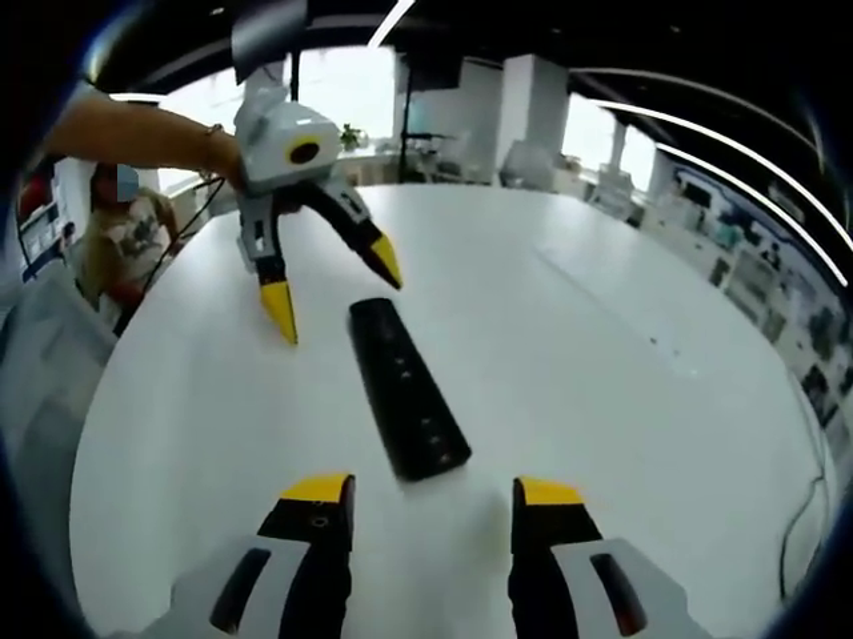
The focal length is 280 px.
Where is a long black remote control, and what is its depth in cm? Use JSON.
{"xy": [421, 435], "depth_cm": 14.6}
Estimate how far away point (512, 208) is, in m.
0.562
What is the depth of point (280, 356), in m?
0.195
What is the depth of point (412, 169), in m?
1.909
